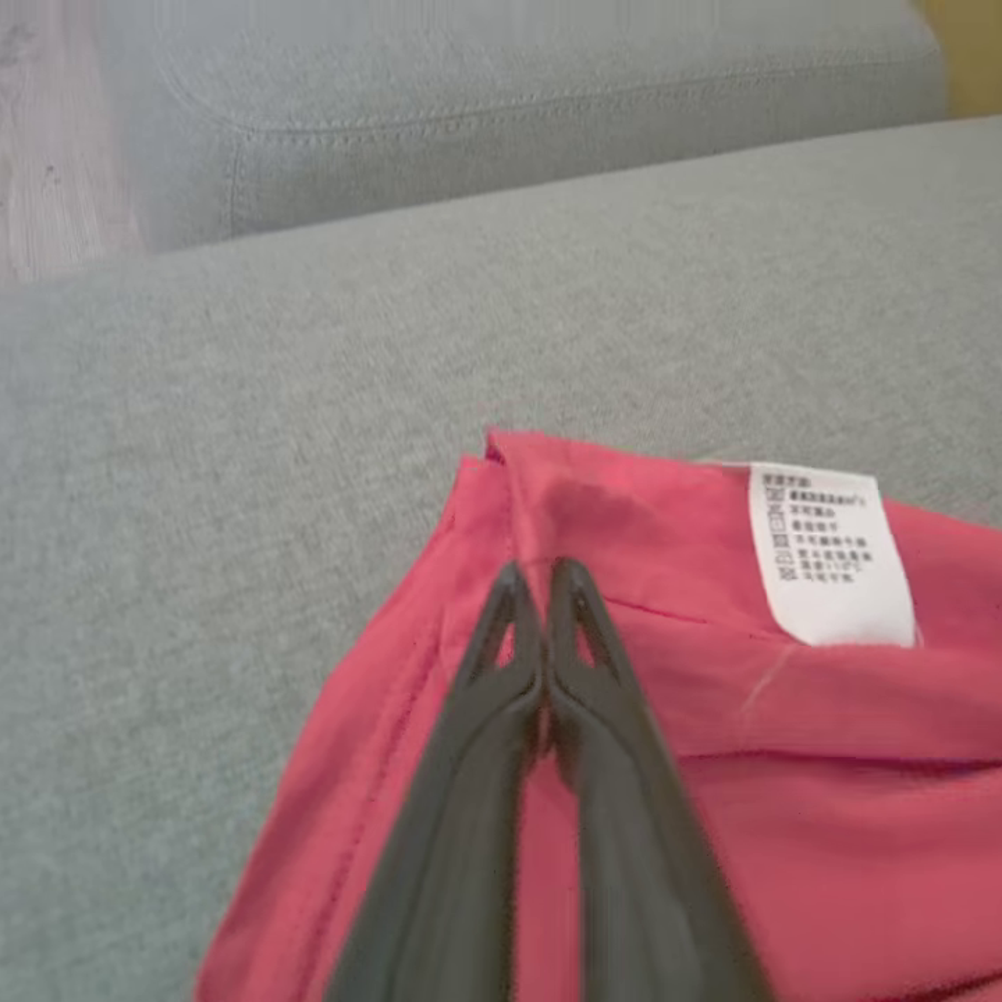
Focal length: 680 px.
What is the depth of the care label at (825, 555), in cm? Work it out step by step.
Actual span ≈ 2.8 cm
Opposite edges: (760, 568), (894, 542)
Apparent span = √((894 − 760)² + (568 − 542)²) = 136 px
Distance from the camera = focal length × actual span / apparent span = 680 × 2.8 / 136 = 14.0 cm
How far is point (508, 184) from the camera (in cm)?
39.3
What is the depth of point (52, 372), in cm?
18.5
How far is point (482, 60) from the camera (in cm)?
37.1
